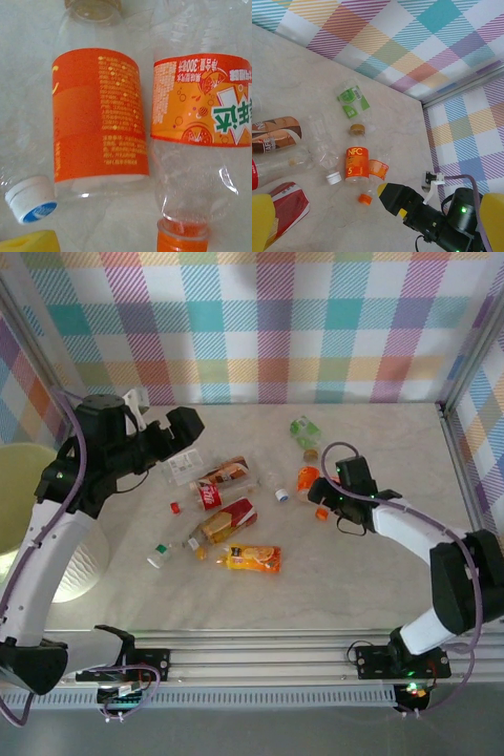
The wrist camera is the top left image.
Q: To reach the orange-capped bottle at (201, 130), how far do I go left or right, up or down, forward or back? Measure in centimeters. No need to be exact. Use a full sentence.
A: Using the gripper's own axes, the move from the fingertips to the orange-capped bottle at (201, 130) is 2 cm to the right, 3 cm up and 4 cm forward.
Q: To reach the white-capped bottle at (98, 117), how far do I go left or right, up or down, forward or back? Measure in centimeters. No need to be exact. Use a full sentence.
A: Using the gripper's own axes, the move from the fingertips to the white-capped bottle at (98, 117) is 4 cm to the left, 3 cm up and 6 cm forward.
